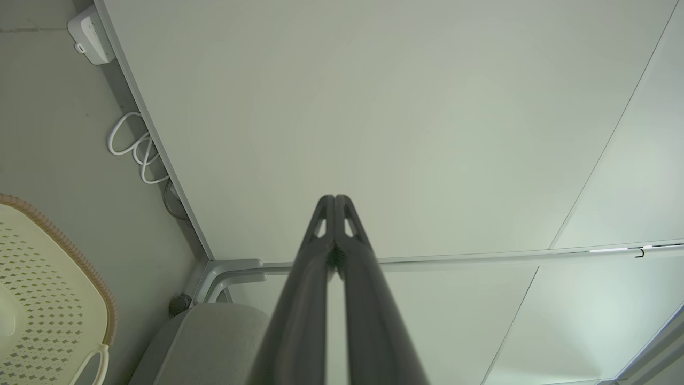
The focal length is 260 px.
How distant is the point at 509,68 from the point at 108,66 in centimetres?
92.2

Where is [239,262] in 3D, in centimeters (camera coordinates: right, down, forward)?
(-35.2, 27.1, 90.5)

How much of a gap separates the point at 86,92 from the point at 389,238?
2.811ft

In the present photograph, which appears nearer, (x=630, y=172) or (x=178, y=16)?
(x=178, y=16)

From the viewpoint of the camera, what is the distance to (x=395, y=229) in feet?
2.73

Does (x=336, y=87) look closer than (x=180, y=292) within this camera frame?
Yes

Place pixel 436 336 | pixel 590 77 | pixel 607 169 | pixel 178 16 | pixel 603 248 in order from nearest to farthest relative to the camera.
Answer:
pixel 178 16 → pixel 590 77 → pixel 607 169 → pixel 603 248 → pixel 436 336

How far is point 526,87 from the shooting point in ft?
1.94

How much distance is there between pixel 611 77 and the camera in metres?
0.57

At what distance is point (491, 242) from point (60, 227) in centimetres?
111.3

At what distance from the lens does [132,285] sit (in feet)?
2.08

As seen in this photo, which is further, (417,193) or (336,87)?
(417,193)

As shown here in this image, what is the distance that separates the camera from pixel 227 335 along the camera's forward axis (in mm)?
612

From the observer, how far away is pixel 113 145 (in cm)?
60.0

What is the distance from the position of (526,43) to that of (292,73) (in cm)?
50.8

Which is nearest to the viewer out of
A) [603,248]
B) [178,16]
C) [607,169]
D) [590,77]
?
[178,16]

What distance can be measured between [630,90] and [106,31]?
119.2 cm

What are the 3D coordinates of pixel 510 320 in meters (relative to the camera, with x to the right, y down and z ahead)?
(0.742, 0.595, 1.116)

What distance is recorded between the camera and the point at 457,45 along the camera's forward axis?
54.7 centimetres

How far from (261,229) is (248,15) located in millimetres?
573

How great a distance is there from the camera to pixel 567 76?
1.889 ft

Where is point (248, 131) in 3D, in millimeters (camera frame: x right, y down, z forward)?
(-227, -131, 645)

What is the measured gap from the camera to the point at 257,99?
603mm
